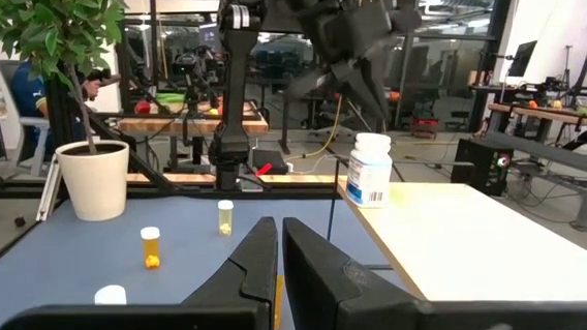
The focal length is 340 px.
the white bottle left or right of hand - right
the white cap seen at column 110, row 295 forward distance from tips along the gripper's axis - 20.0 centimetres
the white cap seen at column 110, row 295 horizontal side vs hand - left
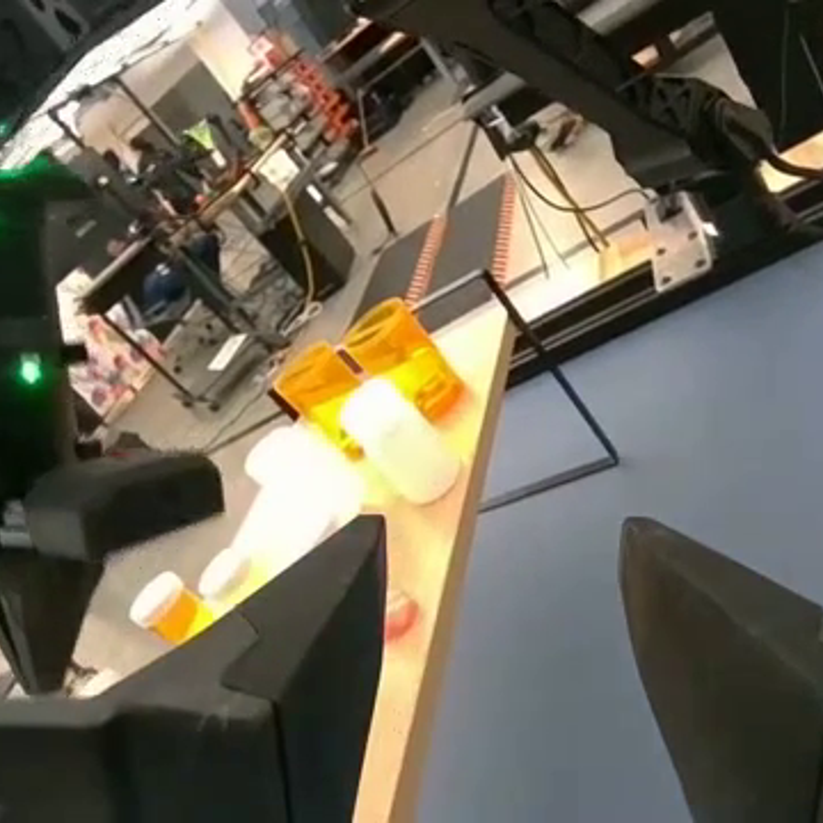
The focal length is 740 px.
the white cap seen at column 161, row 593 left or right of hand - left
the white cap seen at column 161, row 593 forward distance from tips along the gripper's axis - 19.5 centimetres
